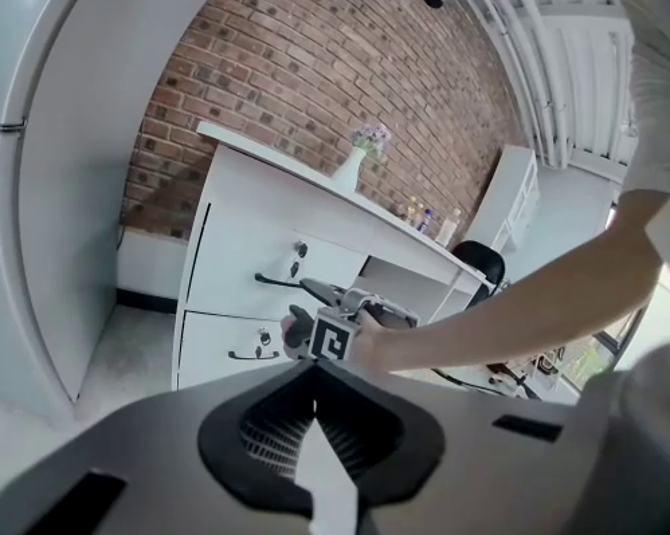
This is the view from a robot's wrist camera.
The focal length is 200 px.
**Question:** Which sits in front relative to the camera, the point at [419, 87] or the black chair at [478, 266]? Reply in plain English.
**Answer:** Of the point at [419, 87] and the black chair at [478, 266], the lower depth value goes to the point at [419, 87].

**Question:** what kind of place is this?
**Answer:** An indoor room with white furniture, including a desk with drawers, that looks like an office or studio.

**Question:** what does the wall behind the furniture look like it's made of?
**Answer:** reddish-brown brick

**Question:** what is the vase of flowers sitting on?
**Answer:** the white desk top

